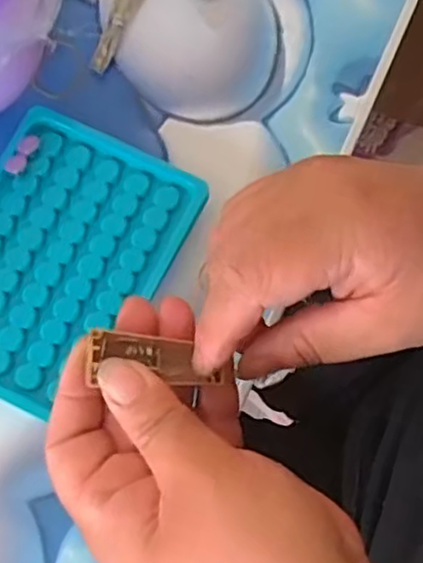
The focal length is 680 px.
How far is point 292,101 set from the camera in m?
0.366

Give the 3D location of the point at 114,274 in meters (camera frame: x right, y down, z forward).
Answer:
(-0.044, -0.002, 0.311)

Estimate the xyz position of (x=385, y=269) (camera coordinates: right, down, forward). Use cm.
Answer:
(5.6, -0.3, 22.2)

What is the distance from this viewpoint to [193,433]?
0.217m

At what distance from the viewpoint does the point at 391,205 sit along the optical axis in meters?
0.223

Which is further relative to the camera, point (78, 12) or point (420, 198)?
point (78, 12)

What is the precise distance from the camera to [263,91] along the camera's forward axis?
1.208ft

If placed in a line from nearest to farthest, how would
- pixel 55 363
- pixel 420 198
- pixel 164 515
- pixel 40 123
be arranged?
pixel 164 515
pixel 420 198
pixel 55 363
pixel 40 123

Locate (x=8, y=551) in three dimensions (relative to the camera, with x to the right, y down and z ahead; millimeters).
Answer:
(-88, 117, 281)

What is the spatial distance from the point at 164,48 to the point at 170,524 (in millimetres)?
257

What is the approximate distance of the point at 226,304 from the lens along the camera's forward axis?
222mm

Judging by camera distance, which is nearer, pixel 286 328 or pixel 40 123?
pixel 286 328

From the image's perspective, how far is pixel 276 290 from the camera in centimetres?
21.7

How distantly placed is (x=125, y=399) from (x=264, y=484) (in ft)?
0.181

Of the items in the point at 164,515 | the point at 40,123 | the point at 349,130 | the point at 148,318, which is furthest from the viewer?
the point at 349,130

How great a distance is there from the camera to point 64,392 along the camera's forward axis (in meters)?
0.241

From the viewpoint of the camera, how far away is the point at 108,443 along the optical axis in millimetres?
237

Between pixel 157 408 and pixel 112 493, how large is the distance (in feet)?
0.103

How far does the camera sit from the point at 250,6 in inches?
15.09

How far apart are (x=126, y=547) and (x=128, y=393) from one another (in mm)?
50

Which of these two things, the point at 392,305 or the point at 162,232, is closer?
the point at 392,305

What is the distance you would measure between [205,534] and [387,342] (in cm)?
9.4

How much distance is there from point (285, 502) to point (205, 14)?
0.277m
